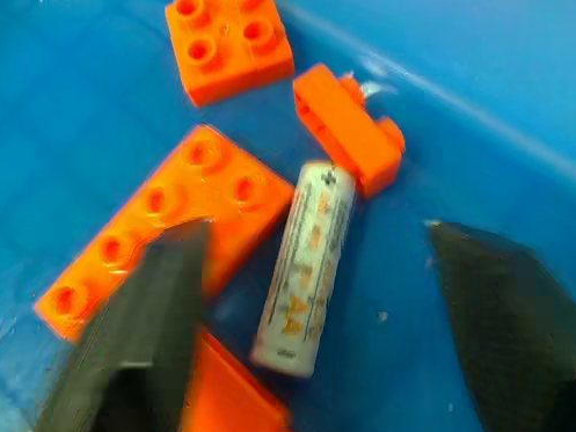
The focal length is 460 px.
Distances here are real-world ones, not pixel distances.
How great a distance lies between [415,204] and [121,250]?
74 mm

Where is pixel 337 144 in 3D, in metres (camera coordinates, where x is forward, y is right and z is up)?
(0.118, 0.013, 0.018)

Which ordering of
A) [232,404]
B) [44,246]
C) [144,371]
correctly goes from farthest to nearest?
[44,246] > [232,404] > [144,371]

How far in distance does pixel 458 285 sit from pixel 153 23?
12.2 cm

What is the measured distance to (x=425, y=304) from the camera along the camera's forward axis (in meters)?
0.11

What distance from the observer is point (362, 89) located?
0.425 ft

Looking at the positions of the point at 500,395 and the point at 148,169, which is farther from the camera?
the point at 148,169

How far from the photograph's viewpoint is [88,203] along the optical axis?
0.13 meters

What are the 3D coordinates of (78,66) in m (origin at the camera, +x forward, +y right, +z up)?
(0.143, -0.069, 0.049)

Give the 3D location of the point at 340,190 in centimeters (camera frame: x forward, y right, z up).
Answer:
(11.1, 1.2, 0.6)

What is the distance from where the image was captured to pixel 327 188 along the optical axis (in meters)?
0.11

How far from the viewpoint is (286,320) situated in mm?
103

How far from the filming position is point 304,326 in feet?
0.34

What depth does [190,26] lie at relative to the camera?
0.421ft

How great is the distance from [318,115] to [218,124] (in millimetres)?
32

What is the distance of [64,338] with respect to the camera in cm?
11.5

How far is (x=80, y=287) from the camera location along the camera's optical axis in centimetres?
10.5

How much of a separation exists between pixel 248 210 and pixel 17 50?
4.16 inches

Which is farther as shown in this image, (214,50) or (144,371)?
(214,50)

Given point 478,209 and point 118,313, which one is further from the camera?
point 478,209

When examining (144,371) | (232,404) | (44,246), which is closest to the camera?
(144,371)

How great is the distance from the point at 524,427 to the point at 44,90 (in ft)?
0.50

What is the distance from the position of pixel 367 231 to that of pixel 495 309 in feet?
0.15
